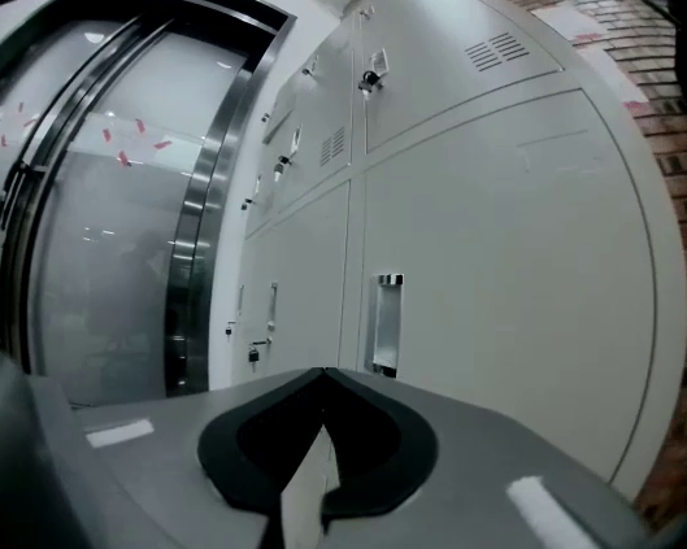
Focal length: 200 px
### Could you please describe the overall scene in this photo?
A wide-angle view shows a bank of pale grey metal cabinets with keys in some locks, and a gripper in the foreground. To the left is a frosted glass door with a shiny metal frame and small red marks, and a brick-patterned surface is visible on the right.

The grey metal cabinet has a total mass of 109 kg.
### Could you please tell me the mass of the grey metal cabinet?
109 kg

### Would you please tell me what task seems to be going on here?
Probably approaching a cabinet to open it

### In terms of distance from the camera, does the locker door at (498, 275) exceed the recessed handle at (386, 323)? Reply YES or NO.
NO.

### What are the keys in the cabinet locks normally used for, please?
Locking and unlocking the doors

